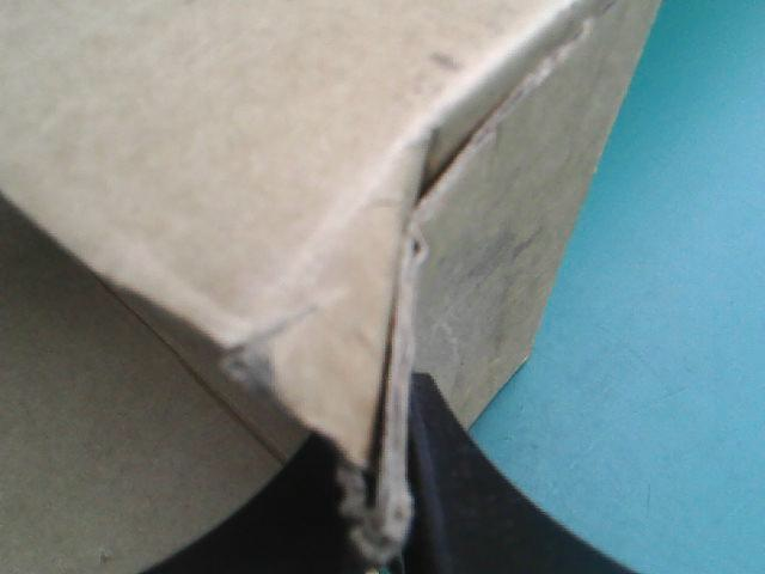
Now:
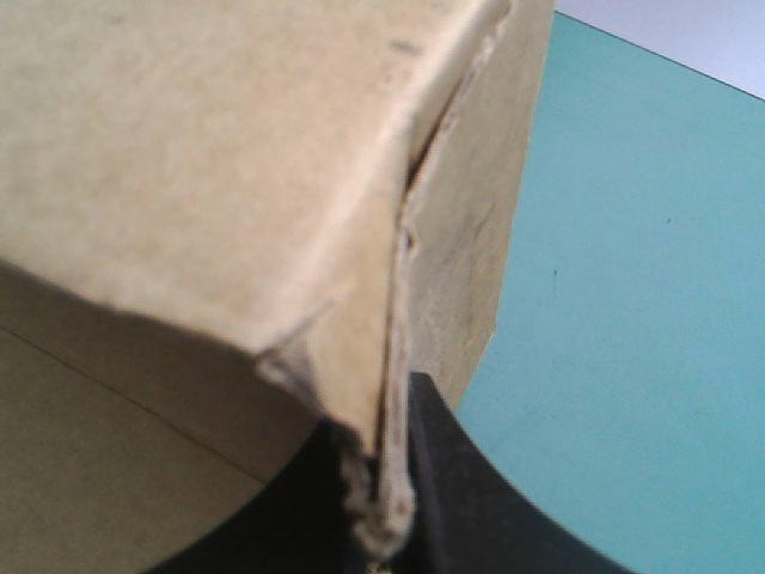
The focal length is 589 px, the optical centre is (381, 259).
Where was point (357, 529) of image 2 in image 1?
on the gripper
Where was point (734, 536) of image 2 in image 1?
out of view
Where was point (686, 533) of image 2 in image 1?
out of view
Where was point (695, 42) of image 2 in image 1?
out of view
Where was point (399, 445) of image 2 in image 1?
moved
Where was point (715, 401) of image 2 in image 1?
out of view
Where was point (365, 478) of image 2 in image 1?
on the gripper
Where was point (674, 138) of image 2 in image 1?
out of view
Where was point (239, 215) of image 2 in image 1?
moved
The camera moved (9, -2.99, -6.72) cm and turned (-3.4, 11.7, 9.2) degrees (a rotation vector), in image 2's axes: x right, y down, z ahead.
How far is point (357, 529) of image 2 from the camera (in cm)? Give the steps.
Match in image 1: it moves with the camera, so can't triangulate
Depth by eye ≈ 6.9 cm
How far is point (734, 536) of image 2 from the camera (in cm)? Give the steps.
Match in image 1: out of view, so can't triangulate
Depth by eye ≈ 30.2 cm
